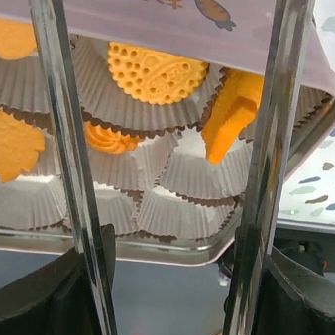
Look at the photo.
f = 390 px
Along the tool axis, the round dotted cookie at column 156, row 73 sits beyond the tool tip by 7.8 cm.
